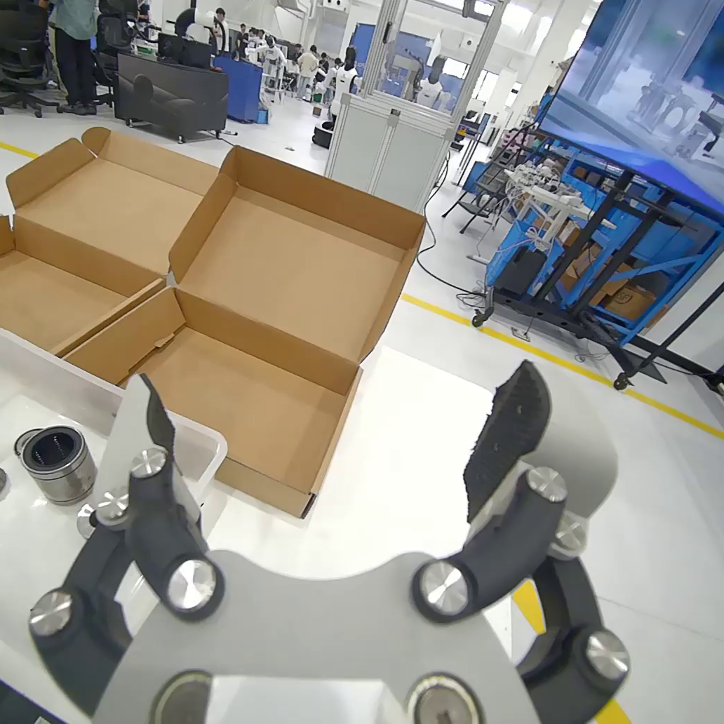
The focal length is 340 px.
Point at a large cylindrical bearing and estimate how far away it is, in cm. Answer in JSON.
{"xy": [55, 456], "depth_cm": 32.3}
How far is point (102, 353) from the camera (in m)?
0.41
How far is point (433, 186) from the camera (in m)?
2.75
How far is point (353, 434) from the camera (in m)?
0.48
